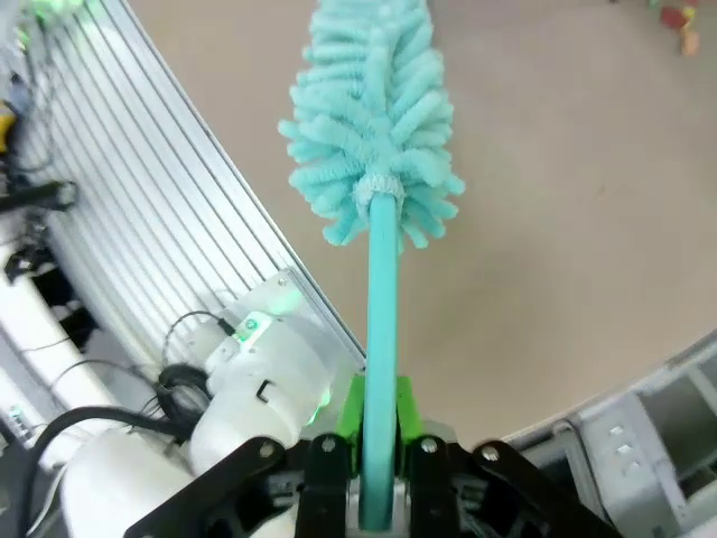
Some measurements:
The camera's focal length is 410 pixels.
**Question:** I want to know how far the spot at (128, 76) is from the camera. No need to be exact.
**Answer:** 51 centimeters.

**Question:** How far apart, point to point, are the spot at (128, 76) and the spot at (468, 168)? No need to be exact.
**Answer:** 53 centimeters.

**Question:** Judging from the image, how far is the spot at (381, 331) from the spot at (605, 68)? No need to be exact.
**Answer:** 32 centimeters.

